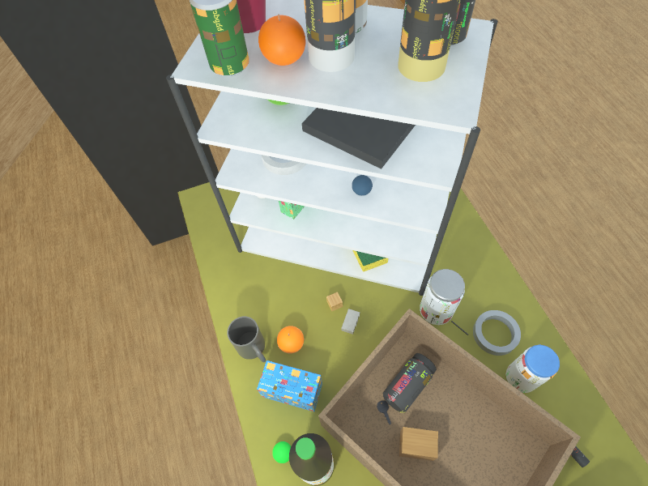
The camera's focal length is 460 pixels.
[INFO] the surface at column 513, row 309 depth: 113.6 centimetres.
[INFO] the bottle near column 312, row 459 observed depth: 75.1 centimetres.
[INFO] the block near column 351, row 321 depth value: 112.1 centimetres.
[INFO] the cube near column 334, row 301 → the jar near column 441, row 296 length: 26.7 centimetres.
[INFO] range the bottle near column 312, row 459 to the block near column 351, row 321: 41.3 centimetres.
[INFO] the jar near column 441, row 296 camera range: 99.9 centimetres.
